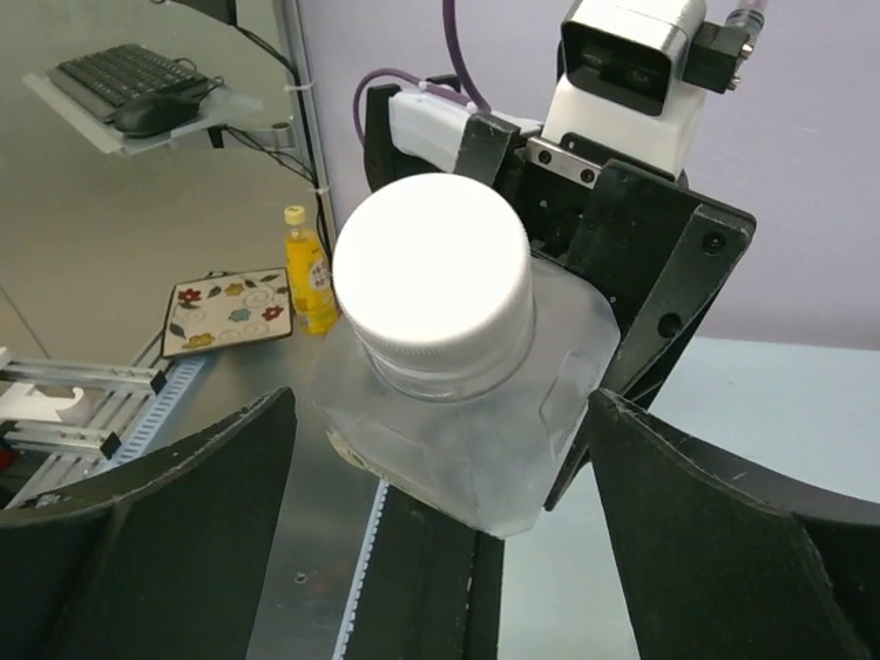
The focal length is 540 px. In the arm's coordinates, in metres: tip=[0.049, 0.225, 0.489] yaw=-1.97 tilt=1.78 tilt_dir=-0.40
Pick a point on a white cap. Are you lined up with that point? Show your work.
White cap: at (432, 264)
Where the gripper would land if it went straight down: (441, 393)
Error right in the picture ≈ -0.001 m
Error up in the picture ≈ -0.018 m (measured parallel to the ground, though from here the point appears above the landing spot)
Picture right, in the arm's axes = (cos(yaw), sin(yaw)) = (cos(-1.97), sin(-1.97)) = (-0.389, -0.921)
Picture up, in the arm's axes = (-sin(yaw), cos(yaw)) = (0.921, -0.389)
Move = error right × picture right + error up × picture up = -0.001 × (-0.389, -0.921) + (-0.018) × (0.921, -0.389) = (-0.016, 0.008) m
New position = tip + move = (0.049, 0.225) + (-0.016, 0.008) = (0.033, 0.233) m
Distance to move = √((-0.016)² + 0.008²) = 0.018 m
Lined up (within 0.02 m)? 0.018 < 0.02, so yes
